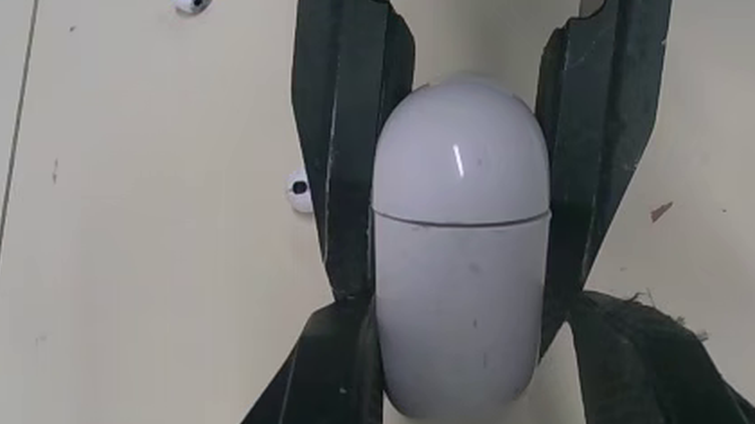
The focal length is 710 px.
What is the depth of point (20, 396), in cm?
23.1
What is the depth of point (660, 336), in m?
0.07
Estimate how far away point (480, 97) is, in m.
0.09
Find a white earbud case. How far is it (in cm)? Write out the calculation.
Pixel: (461, 277)
Opposite edges: (461, 79), (461, 421)
Span in the image = 421 − 79 = 342 px
Physical span ≈ 4.3 cm
Distance from the camera = focal length × physical span / span in the image = 710 × 4.3 / 342 = 8.9 cm
